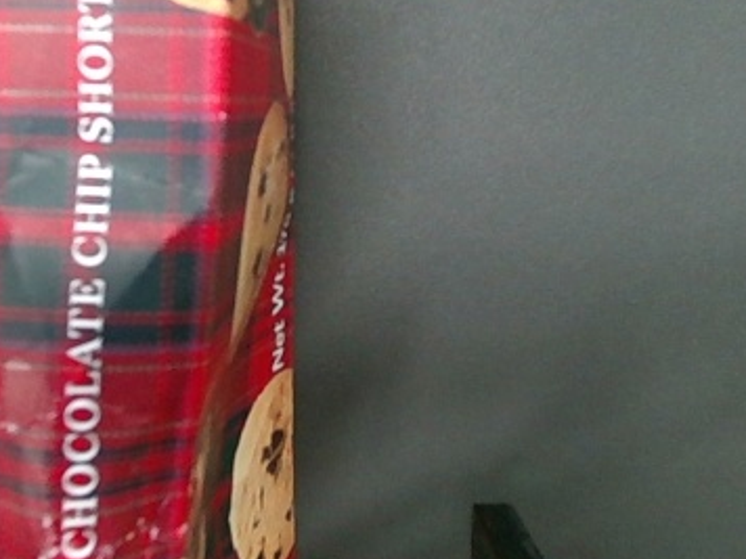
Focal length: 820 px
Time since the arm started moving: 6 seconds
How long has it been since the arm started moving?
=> It has been 6 seconds since the arm started moving.
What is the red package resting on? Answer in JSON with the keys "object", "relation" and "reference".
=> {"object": "red package", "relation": "on", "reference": "grey surface"}
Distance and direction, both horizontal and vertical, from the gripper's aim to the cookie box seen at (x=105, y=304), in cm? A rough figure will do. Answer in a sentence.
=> Move the gripper 1 centimetre left and 6 centimetres up.
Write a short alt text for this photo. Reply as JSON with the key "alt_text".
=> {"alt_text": "A red plaid package of chocolate chip cookies at the left of a plain grey surface"}
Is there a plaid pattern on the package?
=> Yes, the package has a plaid pattern.
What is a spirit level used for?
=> A spirit level is used to check whether a surface is perfectly horizontal or vertical.
